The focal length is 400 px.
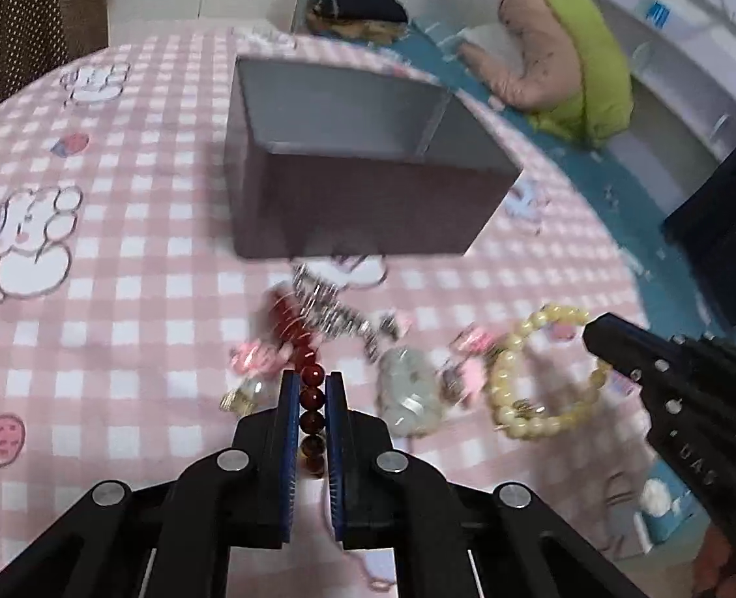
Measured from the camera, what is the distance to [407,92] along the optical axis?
23.4cm

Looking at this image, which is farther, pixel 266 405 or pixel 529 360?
pixel 529 360

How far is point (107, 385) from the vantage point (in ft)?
0.430

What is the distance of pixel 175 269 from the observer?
0.172 m

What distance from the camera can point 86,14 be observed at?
21.09 inches

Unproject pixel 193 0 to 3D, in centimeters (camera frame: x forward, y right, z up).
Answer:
(102.0, -57.4, 105.8)

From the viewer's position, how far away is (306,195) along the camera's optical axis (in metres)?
0.165

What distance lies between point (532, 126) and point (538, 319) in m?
1.277

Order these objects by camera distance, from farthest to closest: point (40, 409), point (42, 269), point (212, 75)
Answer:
point (212, 75) > point (42, 269) > point (40, 409)

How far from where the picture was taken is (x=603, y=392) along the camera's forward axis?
0.222 m

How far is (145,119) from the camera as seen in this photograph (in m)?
0.225

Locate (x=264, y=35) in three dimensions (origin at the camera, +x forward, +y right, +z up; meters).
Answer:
(0.362, -0.104, 0.291)

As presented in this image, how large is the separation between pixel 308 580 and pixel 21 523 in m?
0.109

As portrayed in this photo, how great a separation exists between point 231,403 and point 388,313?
0.289 feet

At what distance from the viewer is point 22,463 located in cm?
9.8

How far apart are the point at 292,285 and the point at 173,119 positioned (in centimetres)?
15.8

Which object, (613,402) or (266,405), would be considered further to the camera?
(613,402)

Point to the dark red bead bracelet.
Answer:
(311,395)
